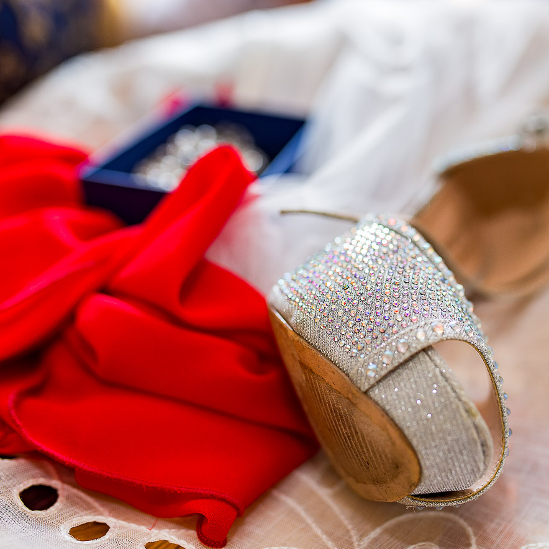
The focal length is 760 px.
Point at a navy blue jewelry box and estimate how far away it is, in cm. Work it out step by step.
Location: (125, 156)
Endpoints: (83, 186), (304, 119)
Apparent size = √((304 - 83)² + (186 - 119)²) = 231 px
True size ≈ 12.6 cm
Depth = focal length × true size / apparent size = 760 × 12.6 / 231 = 41.5 cm
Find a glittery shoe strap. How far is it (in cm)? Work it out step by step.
Location: (383, 309)
Endpoints: (325, 249), (506, 443)
Apparent size = √((506 - 325)² + (443 - 249)²) = 265 px
True size ≈ 9.4 cm
Depth = focal length × true size / apparent size = 760 × 9.4 / 265 = 27.0 cm
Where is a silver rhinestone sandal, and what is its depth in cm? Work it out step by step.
Location: (390, 367)
Endpoints: (337, 239), (445, 505)
Apparent size = √((445 - 337)² + (505 - 239)²) = 287 px
True size ≈ 10.0 cm
Depth = focal length × true size / apparent size = 760 × 10.0 / 287 = 26.5 cm
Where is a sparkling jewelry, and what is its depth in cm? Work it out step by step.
Location: (192, 151)
Endpoints: (135, 169), (252, 138)
Apparent size = √((252 - 135)² + (169 - 138)²) = 121 px
True size ≈ 6.9 cm
Depth = focal length × true size / apparent size = 760 × 6.9 / 121 = 43.3 cm
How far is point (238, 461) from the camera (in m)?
0.285
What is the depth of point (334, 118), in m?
0.438
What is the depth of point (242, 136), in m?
0.463
